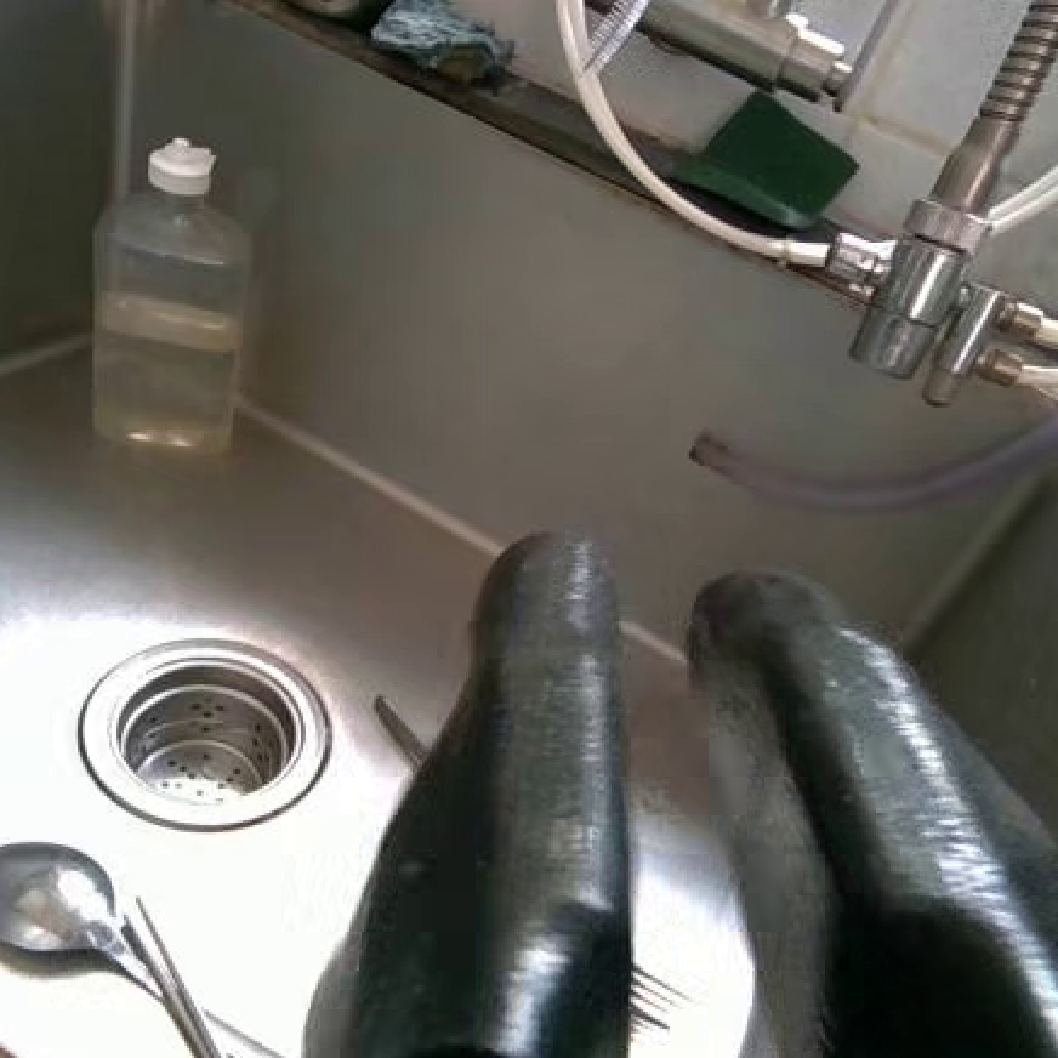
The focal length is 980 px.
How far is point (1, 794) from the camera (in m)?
0.39
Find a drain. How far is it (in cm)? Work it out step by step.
Pixel: (205, 734)
Edge pixels: (81, 735), (328, 735)
Size in the image = 328 - 81 = 247 px
True size ~ 10.8 cm
Distance from the camera = focal length * true size / size in the image = 980 * 10.8 / 247 = 42.9 cm
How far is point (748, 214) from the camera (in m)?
0.44
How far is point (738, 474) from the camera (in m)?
0.49
